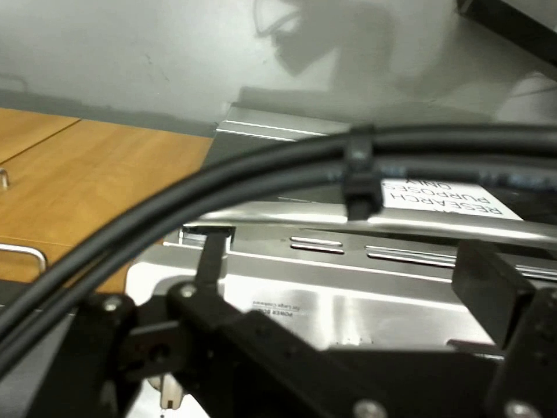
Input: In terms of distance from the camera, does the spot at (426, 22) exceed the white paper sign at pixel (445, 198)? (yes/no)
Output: yes
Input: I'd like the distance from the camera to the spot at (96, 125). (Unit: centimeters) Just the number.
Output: 109.6
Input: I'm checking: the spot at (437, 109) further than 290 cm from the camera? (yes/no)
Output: no
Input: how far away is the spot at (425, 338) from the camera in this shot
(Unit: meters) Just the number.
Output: 0.335
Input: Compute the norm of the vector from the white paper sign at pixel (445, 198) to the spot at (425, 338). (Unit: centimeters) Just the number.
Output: 34.2
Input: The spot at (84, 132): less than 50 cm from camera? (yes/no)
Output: no
